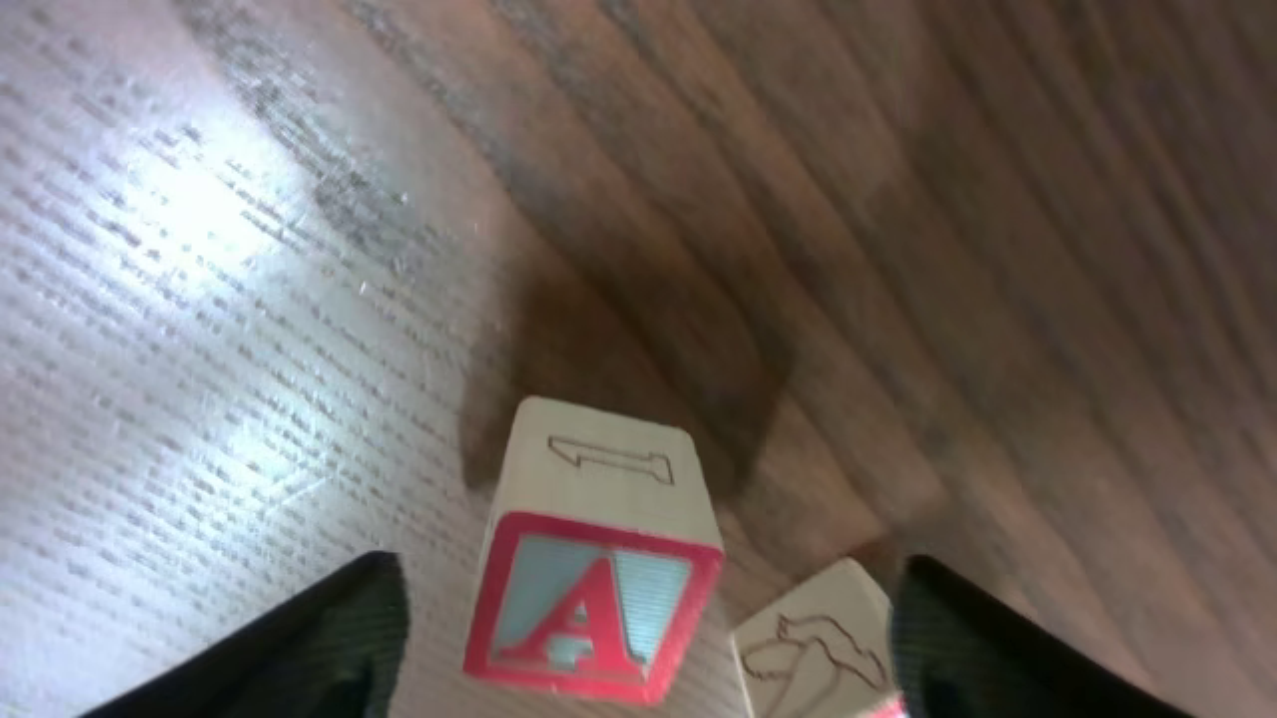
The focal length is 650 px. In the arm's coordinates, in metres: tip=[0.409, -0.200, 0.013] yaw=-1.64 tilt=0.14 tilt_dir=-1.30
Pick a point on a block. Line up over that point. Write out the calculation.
Block: pixel (601, 565)
Spot straight below the gripper: (637, 588)
Gap right in the image ≈ -0.006 m
Gap up in the image ≈ 0.013 m
Image right, in the arm's axes = (cos(yaw), sin(yaw)) = (cos(-1.64), sin(-1.64)) = (-0.069, -0.998)
Image up, in the arm's axes = (-sin(yaw), cos(yaw)) = (0.998, -0.069)
Move = gap right · image right + gap up · image up = -0.006 · (-0.069, -0.998) + 0.013 · (0.998, -0.069) = (0.013, 0.005) m
New position = tip + move = (0.409, -0.200) + (0.013, 0.005) = (0.422, -0.195) m
Length of the move = √(0.013² + 0.005²) = 0.014 m
Lined up before the move (within 0.02 m)? 0.014 < 0.02, so yes
